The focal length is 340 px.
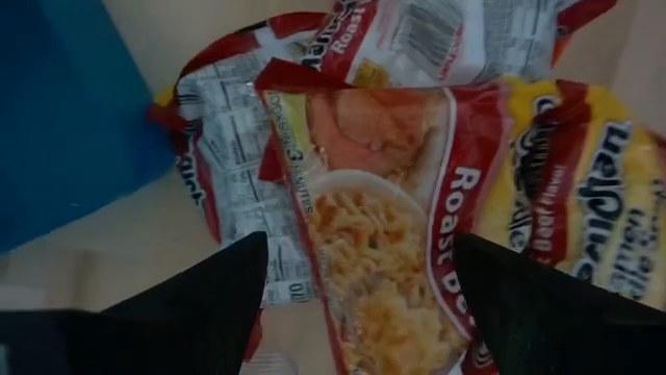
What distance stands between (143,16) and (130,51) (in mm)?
18

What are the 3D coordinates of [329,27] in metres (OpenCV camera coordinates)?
(-0.003, -0.066, 0.136)

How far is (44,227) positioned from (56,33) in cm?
9.5

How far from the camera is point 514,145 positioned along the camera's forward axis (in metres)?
0.112

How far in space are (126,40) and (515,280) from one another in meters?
0.193

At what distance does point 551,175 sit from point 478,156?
0.122 feet

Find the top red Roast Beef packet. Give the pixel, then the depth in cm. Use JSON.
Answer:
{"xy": [385, 208], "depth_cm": 10.7}

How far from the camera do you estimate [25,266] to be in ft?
0.563

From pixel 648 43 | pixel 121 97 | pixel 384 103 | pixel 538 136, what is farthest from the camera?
pixel 648 43

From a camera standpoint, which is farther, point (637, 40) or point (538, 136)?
point (637, 40)

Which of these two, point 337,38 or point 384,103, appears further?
point 337,38

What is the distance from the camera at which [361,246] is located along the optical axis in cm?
11.0

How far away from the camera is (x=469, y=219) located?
0.363ft

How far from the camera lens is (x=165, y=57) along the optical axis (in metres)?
0.166

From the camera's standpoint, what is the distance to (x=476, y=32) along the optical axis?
0.130 metres

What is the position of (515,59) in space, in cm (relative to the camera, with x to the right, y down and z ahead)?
(7.1, -5.2, 13.2)

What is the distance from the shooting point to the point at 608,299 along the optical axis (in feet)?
0.209

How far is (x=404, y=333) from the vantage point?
0.375ft
